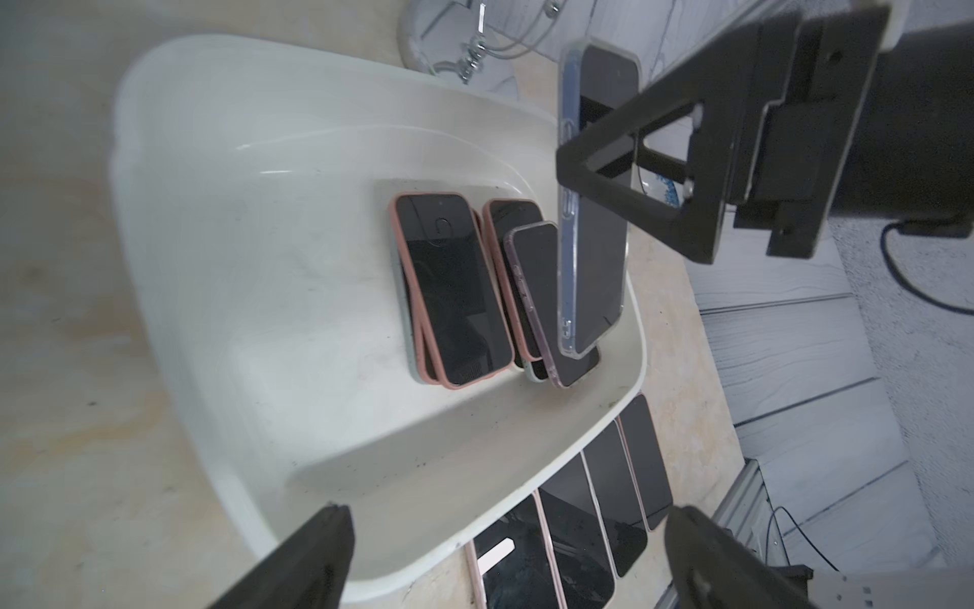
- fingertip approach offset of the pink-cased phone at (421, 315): 16.6cm
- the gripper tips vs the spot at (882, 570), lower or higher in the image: higher
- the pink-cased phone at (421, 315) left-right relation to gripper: left
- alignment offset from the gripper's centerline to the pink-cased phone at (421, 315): 5.6cm to the left and 2.6cm down
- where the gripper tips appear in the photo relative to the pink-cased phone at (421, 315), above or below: below
